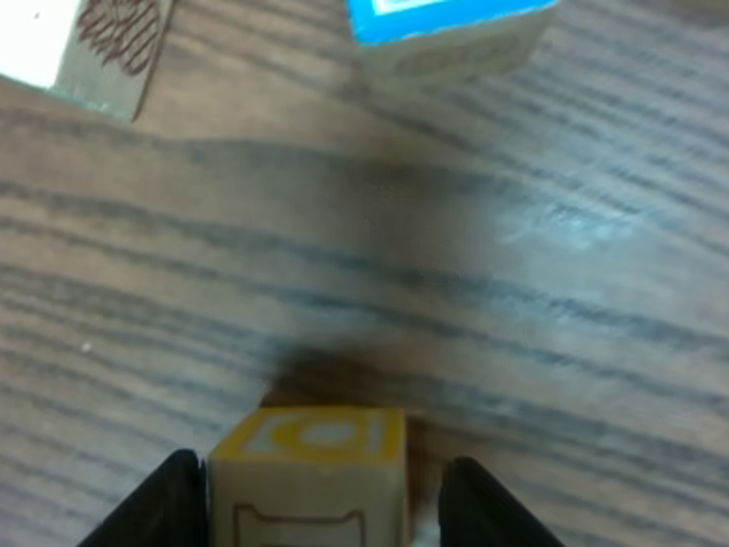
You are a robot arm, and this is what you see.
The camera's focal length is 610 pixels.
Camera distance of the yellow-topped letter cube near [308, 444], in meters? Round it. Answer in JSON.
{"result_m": 0.09}
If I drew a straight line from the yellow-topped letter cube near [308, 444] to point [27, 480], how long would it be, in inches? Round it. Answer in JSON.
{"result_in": 3}
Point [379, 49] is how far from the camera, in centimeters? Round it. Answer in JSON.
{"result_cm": 9}
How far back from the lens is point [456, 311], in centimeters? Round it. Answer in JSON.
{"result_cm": 12}
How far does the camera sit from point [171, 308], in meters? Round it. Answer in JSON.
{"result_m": 0.12}
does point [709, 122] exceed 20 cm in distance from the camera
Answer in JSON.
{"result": false}
